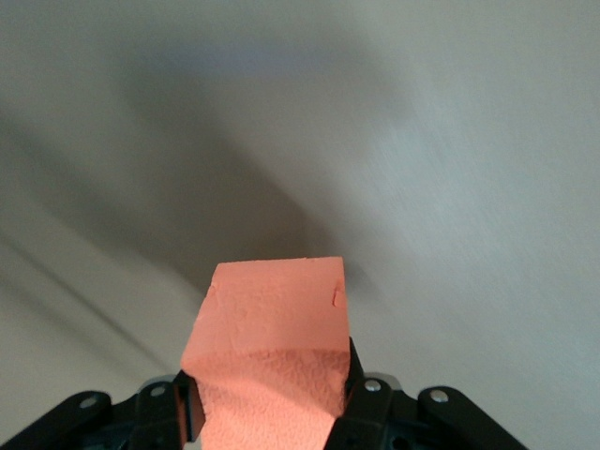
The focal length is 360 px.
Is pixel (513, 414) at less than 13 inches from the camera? yes
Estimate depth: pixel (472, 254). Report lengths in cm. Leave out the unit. 18.2
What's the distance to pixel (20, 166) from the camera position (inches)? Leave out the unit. 7.1
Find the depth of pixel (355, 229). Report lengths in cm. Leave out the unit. 18.2
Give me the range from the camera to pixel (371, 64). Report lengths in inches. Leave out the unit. 6.2
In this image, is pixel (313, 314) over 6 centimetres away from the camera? yes
